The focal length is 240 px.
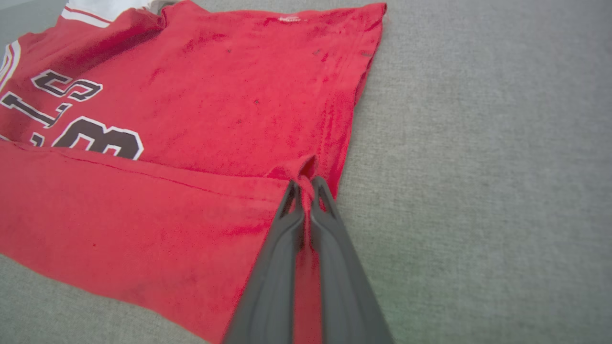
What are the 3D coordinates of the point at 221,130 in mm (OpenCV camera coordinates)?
(-57, -26, 160)

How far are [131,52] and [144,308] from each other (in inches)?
8.45

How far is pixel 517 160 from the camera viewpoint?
131mm

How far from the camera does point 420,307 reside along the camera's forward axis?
110 mm

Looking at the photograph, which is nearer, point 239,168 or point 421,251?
point 421,251

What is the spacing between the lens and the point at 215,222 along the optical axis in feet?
0.423

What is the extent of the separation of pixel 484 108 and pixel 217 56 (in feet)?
0.656

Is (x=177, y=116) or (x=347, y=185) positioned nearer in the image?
(x=347, y=185)

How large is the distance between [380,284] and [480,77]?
154 mm

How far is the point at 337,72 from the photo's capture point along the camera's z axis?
164mm

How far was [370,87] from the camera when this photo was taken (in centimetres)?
16.3

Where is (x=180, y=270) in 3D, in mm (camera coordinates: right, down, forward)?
(-68, 55, 125)

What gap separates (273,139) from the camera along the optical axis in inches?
5.99

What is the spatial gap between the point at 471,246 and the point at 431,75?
11.6cm

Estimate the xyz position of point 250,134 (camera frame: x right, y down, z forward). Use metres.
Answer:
(-0.036, -0.023, 0.156)

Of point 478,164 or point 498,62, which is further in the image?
point 498,62

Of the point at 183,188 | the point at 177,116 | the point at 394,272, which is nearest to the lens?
the point at 394,272

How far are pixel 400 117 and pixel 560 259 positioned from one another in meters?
0.111

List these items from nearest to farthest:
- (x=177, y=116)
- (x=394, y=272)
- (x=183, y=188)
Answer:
(x=394, y=272), (x=183, y=188), (x=177, y=116)

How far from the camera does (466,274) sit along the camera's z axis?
0.112 m

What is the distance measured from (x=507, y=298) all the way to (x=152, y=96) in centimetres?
25.9

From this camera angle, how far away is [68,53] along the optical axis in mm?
192

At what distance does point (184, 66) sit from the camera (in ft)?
0.621
